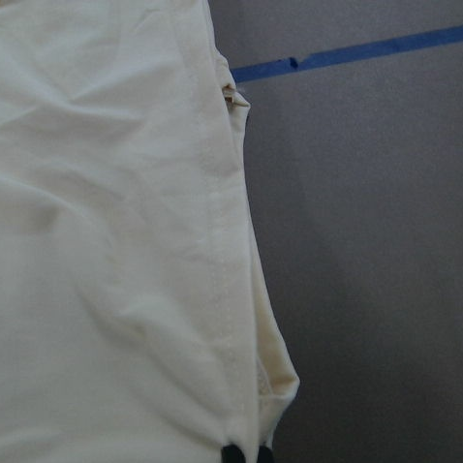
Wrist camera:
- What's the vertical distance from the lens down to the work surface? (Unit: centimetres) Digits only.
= 22.8
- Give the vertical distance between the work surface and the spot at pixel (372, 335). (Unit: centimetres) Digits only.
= 0.0
